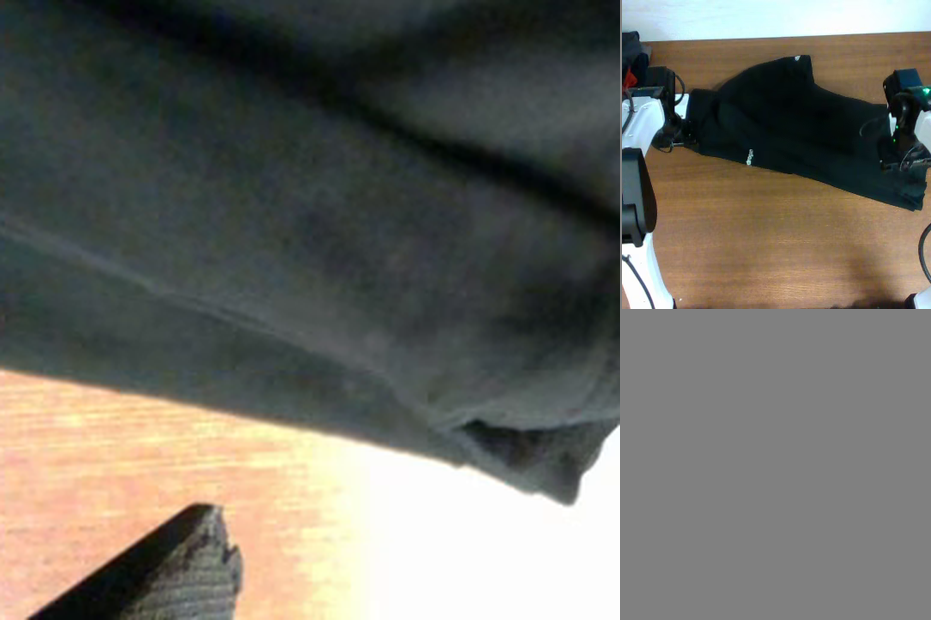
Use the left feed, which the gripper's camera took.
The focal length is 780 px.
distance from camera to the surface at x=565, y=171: 184 mm
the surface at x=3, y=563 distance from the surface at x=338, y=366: 112 mm
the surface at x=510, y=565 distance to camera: 254 mm
